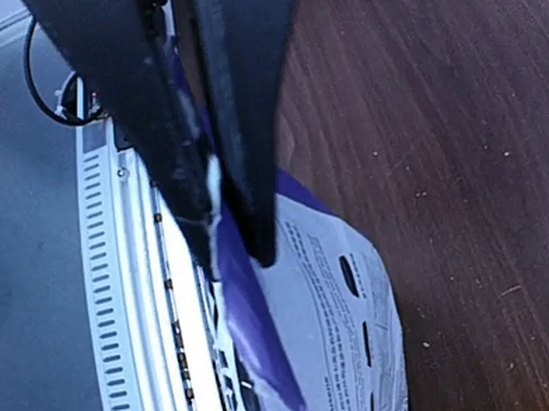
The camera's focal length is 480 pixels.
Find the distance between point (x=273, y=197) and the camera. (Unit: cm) 9.1 cm from the camera.
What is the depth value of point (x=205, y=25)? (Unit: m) I'd say 0.073 m.
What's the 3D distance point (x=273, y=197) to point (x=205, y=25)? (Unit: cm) 3.5 cm or so.
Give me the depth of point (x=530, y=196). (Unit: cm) Maybe 39.0 cm.
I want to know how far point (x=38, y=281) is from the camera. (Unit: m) Maybe 0.435 m.
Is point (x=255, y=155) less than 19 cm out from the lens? yes
